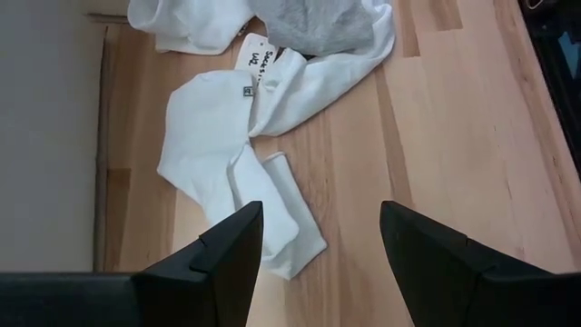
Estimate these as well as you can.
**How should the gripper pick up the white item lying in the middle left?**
Pinch a raised fold gently and lift it slowly.

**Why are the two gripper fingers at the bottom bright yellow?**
They're black, not yellow.

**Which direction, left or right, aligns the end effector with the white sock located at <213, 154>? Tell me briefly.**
The white sock located at <213, 154>? left.

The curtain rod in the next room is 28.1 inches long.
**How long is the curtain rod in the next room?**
The curtain rod is 28.1 inches long.

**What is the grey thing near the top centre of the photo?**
A crumpled piece of cloth

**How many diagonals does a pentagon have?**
Five

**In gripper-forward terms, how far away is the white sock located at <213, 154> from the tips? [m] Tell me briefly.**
Estimated 0.134 meters.

